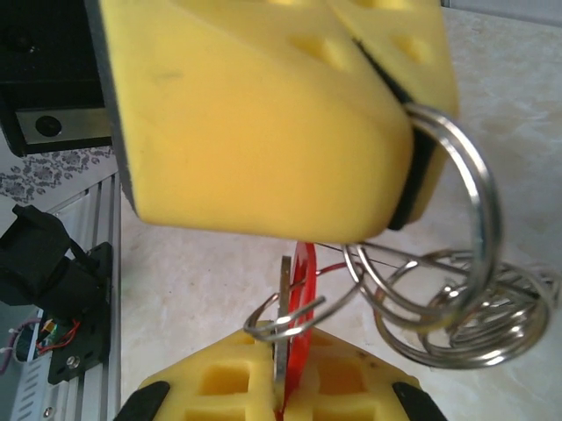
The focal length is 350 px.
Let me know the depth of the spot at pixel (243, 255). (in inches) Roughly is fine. 16 inches
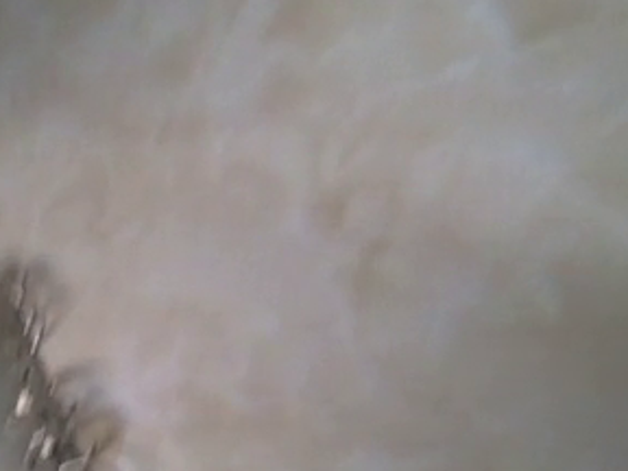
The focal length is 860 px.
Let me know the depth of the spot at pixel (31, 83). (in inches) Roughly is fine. 14 inches
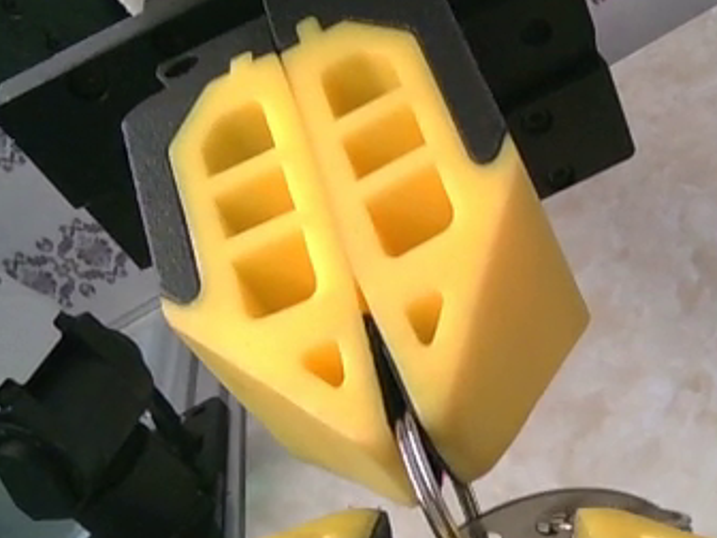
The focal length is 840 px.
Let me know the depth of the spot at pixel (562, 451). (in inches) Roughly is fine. 16 inches
